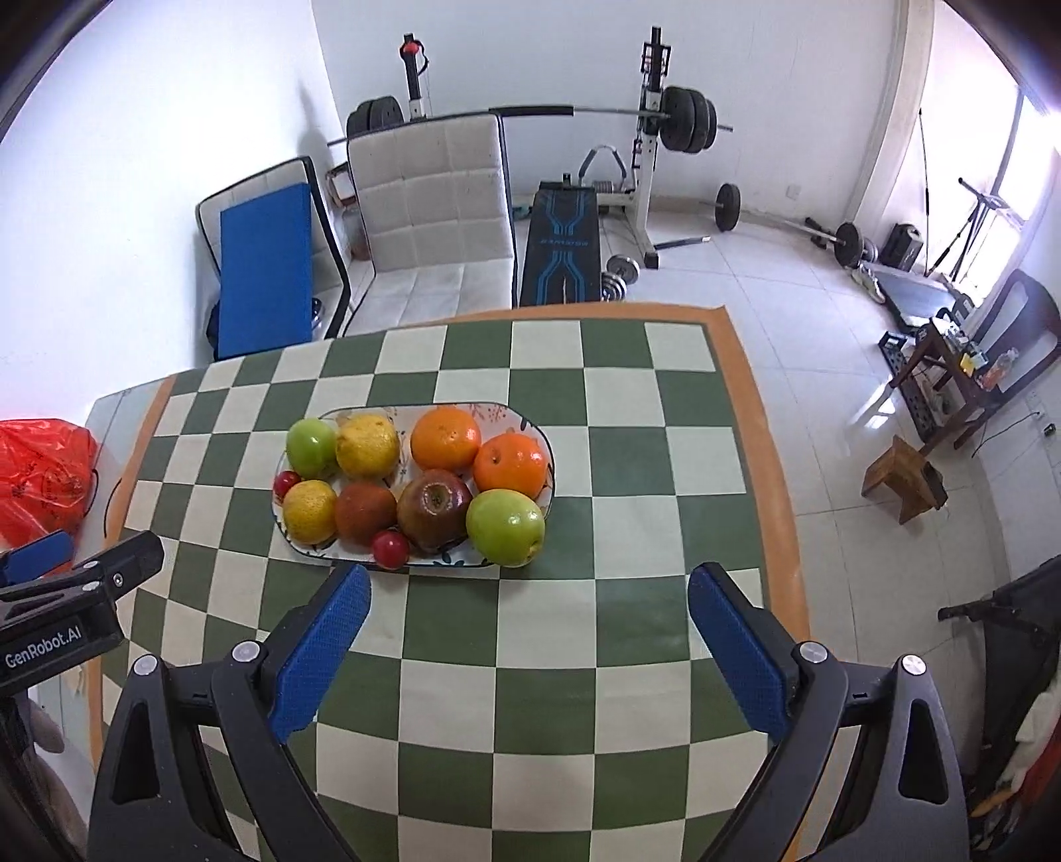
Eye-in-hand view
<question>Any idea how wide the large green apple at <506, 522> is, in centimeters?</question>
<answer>5.7 centimeters</answer>
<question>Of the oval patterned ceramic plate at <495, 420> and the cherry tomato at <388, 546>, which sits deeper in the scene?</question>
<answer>the oval patterned ceramic plate</answer>
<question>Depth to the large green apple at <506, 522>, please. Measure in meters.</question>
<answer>0.281 meters</answer>
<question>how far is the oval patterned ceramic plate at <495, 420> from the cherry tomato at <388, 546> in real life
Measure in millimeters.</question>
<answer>157 millimeters</answer>
